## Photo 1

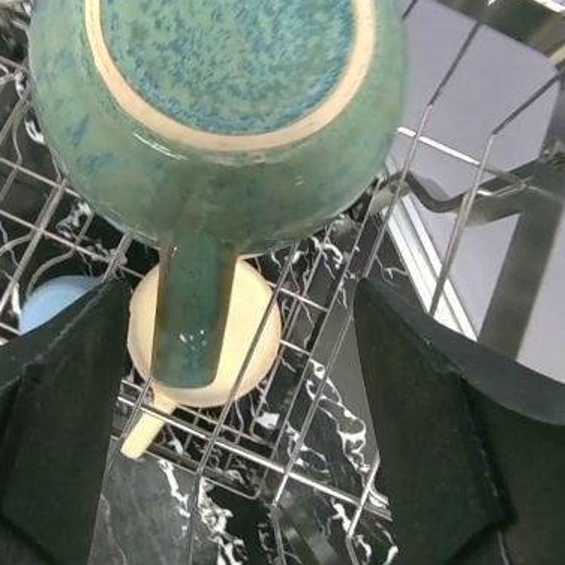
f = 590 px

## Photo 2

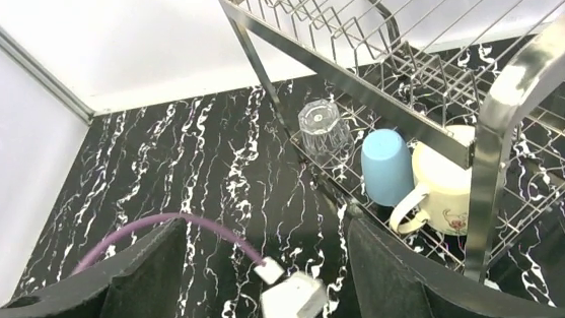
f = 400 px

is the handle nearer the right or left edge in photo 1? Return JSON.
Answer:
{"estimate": "left"}
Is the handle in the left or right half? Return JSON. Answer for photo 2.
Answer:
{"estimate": "right"}
